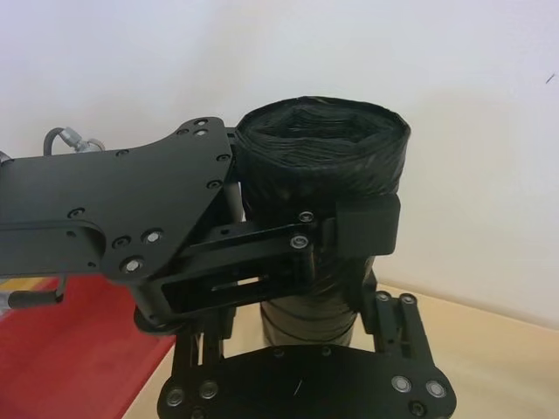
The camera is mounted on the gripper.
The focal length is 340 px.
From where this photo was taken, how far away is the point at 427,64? I'd say 22.7 cm.
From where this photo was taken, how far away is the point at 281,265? I'd say 10.3 cm.
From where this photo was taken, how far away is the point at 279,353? I'd say 11.2 cm.
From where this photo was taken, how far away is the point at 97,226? I'd say 9.7 cm.
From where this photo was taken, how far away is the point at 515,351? I'd say 30.7 cm.
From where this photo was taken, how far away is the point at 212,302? I'd say 10.4 cm.
